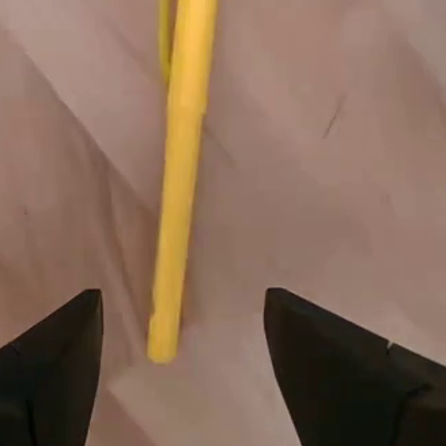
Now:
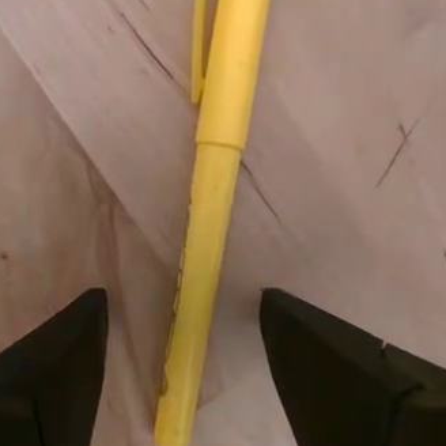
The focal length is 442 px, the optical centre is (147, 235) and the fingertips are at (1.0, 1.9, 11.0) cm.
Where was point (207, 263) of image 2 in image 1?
[180, 200]
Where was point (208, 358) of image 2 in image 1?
[188, 280]
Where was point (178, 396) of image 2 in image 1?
[164, 312]
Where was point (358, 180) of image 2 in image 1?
[305, 138]
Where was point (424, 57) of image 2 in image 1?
[357, 41]
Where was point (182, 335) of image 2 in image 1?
[164, 260]
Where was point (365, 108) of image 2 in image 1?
[308, 81]
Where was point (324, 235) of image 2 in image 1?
[279, 183]
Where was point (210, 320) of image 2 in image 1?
[187, 246]
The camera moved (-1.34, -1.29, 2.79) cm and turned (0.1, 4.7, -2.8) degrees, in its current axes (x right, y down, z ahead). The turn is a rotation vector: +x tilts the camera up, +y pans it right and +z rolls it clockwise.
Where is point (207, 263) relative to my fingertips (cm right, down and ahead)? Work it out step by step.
Same point in image 1: (180, 200)
Lens distortion: small
Without the rotation = (180, 200) rotated by (-0.1, -4.7, 2.8) degrees = (145, 202)
Shift in x = 145 − 207 = -62 px
Pixels from centre = 145 − 147 = -2 px
Depth = (focal length × move right − pixels from centre × move ahead) / shift = (442 × (-1.34) − (-2) × 2.79) / (-62) = (-592.28 − (-5.58)) / (-62) = -586.7 / (-62) = 9.5 cm
Right of the camera = (x − centre x) × depth / focal length = (207 − 147) × 9.5 / 442 = 1.3 cm
Down from the camera = (y − centre y) × depth / focal length = (263 − 235) × 9.5 / 442 = 0.6 cm
From the fingertips = (right, down, depth) − fingertips = (1.3, 0.6, 9.5) − (1.0, 1.9, 11.0) = (0.3, -1.3, -1.5) cm
Between the fingers? maybe
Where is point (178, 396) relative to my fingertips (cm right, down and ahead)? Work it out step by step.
Same point in image 1: (164, 312)
Lens distortion: small
Without the rotation = (164, 312) rotated by (-0.1, -4.7, 2.8) degrees = (124, 313)
Shift in y = 313 − 396 = -83 px
Pixels from centre = 313 − 235 = 78 px
Depth = (focal length × move down − pixels from centre × move ahead) / shift = (442 × (-1.29) − 78 × 2.79) / (-83) = (-570.18 − 217.62) / (-83) = -787.8 / (-83) = 9.5 cm
Right of the camera = (x − centre x) × depth / focal length = (178 − 147) × 9.5 / 442 = 0.7 cm
Down from the camera = (y − centre y) × depth / focal length = (396 − 235) × 9.5 / 442 = 3.5 cm
From the fingertips = (right, down, depth) − fingertips = (0.7, 3.5, 9.5) − (1.0, 1.9, 11.0) = (-0.3, 1.6, -1.5) cm
Between the fingers? yes
